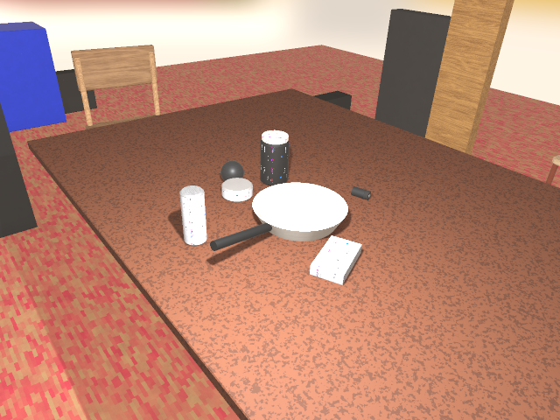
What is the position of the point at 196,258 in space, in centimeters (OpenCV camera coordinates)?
(-18.6, 10.8, 98.1)

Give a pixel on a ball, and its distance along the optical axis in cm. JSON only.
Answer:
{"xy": [232, 171], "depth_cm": 124.3}

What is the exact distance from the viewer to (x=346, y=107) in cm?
283.6

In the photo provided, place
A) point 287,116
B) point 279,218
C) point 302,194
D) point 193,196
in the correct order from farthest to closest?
point 287,116 → point 302,194 → point 279,218 → point 193,196

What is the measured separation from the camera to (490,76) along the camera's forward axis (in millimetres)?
2497

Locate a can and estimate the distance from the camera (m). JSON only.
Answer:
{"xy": [193, 215], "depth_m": 0.974}

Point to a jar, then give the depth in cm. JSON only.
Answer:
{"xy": [274, 157], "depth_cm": 123.1}

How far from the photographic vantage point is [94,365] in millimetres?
1621

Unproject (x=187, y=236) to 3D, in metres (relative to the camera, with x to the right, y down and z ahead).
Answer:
(-0.211, 0.061, 1.007)

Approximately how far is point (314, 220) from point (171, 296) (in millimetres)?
421

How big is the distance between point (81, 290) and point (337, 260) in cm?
144.8

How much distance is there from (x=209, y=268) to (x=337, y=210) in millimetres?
377

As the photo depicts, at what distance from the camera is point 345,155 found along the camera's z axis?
1491mm

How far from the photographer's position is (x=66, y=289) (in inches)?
77.33

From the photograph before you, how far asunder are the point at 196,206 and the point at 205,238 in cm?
9.7

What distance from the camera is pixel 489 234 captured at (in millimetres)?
1103

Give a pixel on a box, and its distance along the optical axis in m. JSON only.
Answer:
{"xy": [335, 260], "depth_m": 0.950}

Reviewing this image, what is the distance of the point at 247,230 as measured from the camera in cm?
98.0

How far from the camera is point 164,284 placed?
0.903 meters

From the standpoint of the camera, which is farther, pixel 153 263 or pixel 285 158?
pixel 285 158

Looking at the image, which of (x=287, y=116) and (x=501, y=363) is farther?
(x=287, y=116)
